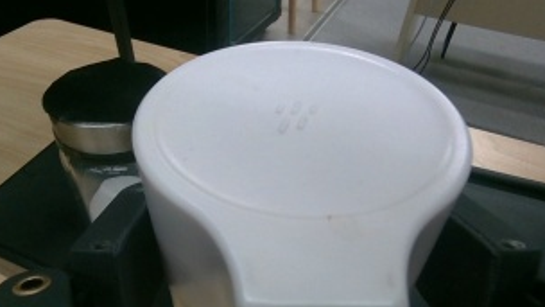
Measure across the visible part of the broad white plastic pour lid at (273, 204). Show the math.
True size ≈ 4.0 cm
Endpoints: (150, 203), (449, 207)
Apparent size = √((449 − 150)² + (207 − 203)²) = 299 px
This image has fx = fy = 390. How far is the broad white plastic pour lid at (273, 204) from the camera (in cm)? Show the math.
Distance from the camera = focal length × true size ÷ apparent size = 390 × 4.0 ÷ 299 = 5.2 cm
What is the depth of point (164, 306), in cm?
20.9
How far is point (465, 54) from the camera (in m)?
1.831
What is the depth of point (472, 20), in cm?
122.6
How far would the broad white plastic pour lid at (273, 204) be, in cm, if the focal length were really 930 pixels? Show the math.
Distance from the camera = focal length × true size ÷ apparent size = 930 × 4.0 ÷ 299 = 12.4 cm
